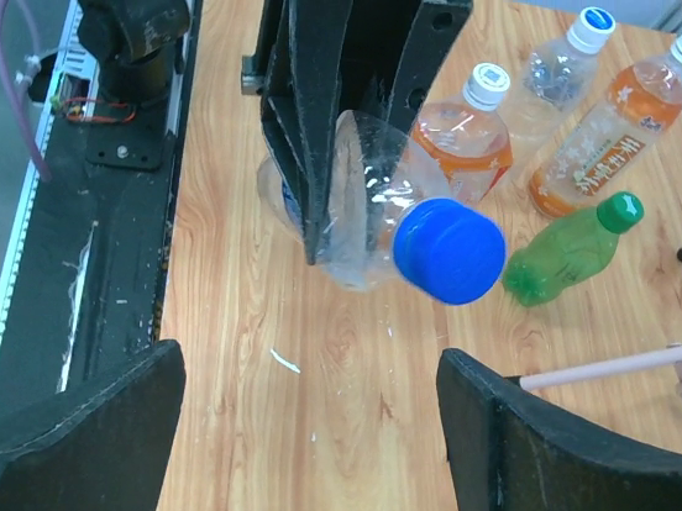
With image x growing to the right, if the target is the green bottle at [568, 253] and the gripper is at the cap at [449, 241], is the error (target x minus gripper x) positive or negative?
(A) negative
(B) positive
B
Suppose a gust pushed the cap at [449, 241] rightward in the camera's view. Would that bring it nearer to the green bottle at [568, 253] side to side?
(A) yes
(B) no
A
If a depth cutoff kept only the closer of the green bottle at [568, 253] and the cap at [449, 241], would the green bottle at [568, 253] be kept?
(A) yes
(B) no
B
